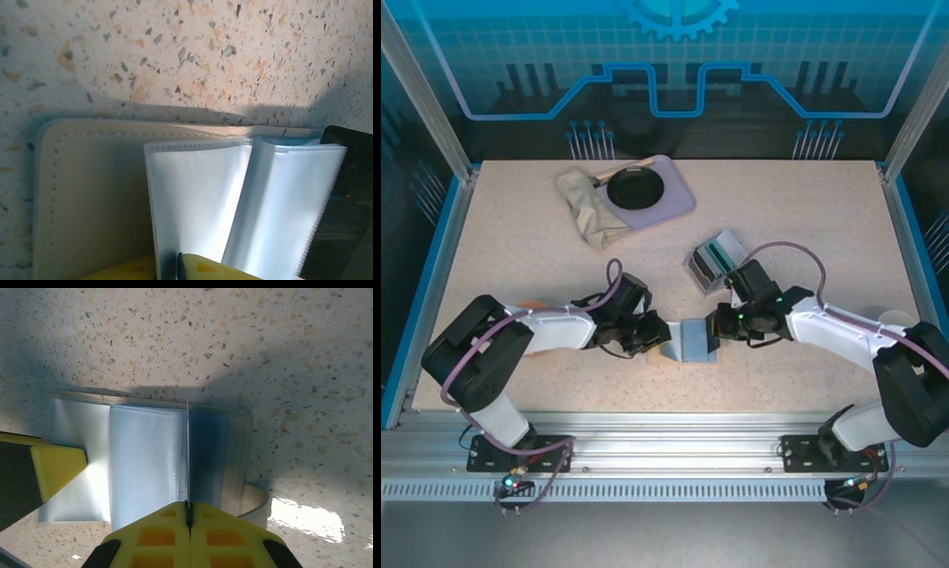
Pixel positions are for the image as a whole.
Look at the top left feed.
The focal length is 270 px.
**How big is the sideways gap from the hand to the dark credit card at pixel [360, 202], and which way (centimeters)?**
9.0 cm to the right

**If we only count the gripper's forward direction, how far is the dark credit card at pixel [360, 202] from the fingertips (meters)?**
approximately 0.042 m

